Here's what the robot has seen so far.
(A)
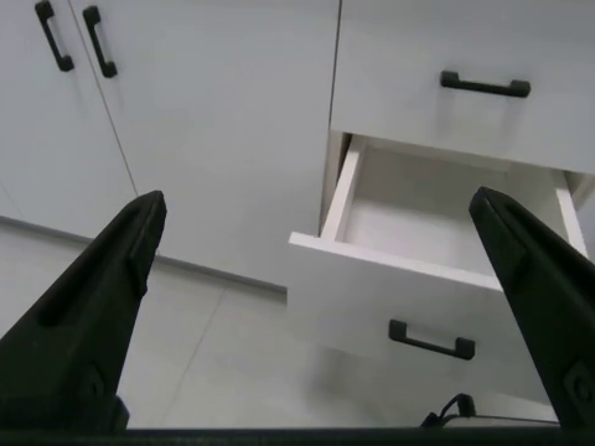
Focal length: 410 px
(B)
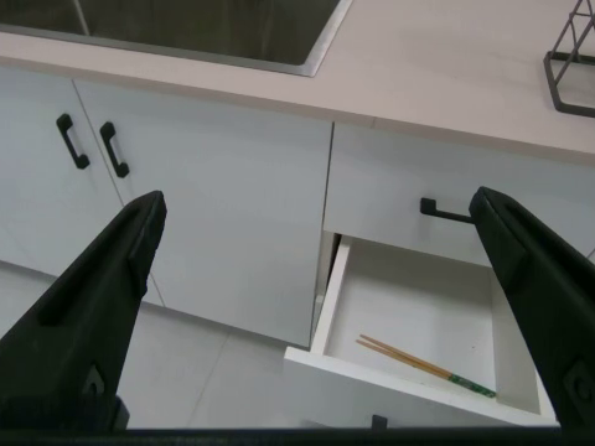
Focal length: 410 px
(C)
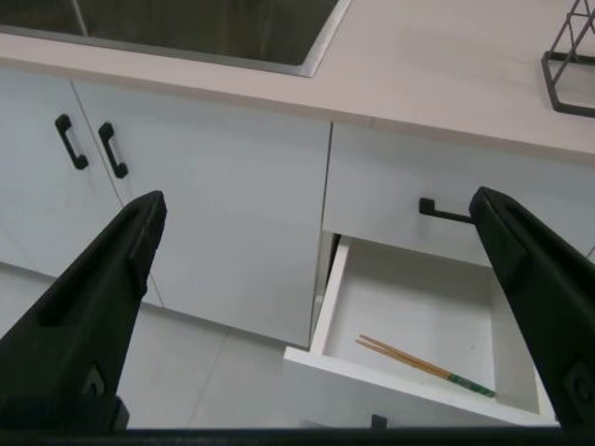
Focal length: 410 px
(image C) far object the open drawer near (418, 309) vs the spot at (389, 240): the open drawer near (418, 309)
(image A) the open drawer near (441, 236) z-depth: 694 millimetres
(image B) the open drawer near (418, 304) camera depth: 777 millimetres
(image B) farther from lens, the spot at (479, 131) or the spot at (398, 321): the spot at (398, 321)
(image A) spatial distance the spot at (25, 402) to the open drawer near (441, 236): 695 millimetres
